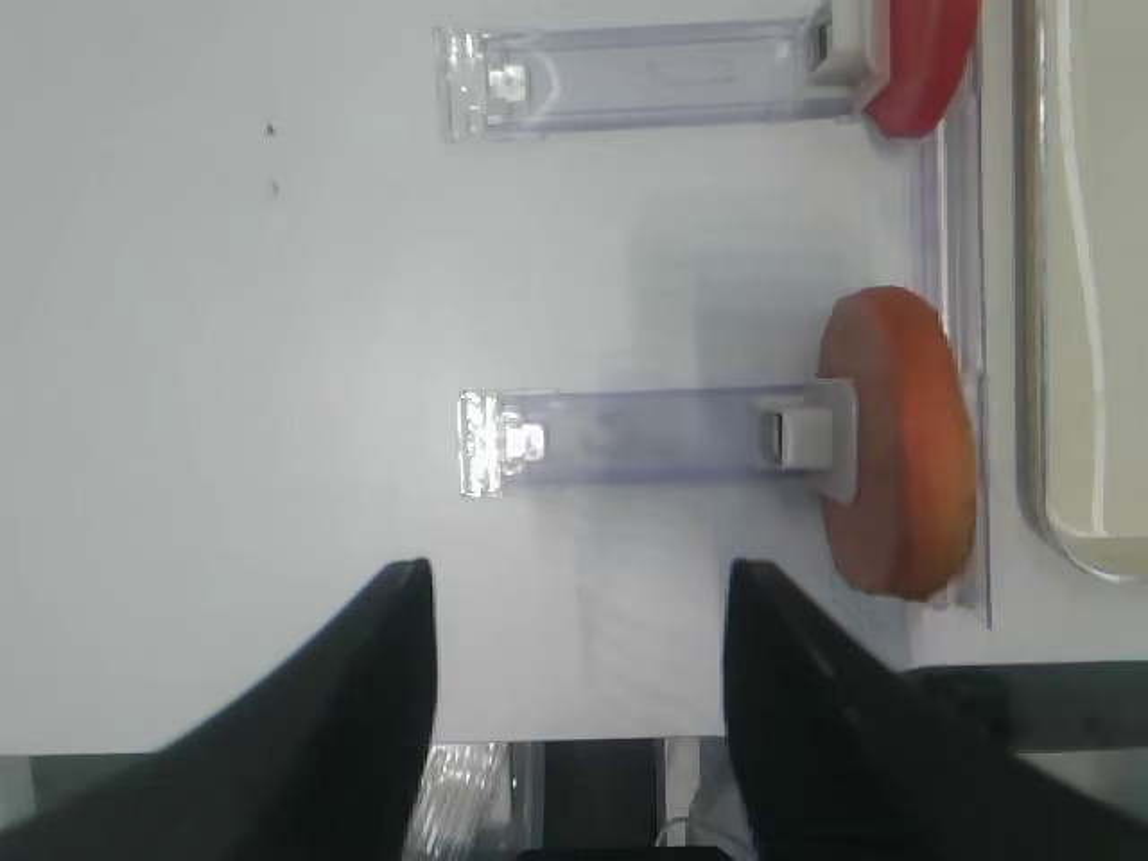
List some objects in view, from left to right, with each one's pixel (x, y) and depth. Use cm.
clear plastic bag: [460, 784]; 33.3 cm
clear plastic rail: [506, 440]; 31.8 cm
clear plastic rail: [521, 83]; 31.1 cm
orange oval object: [908, 530]; 22.8 cm
red plastic object: [931, 42]; 24.0 cm
clear plastic tray: [1086, 417]; 31.7 cm

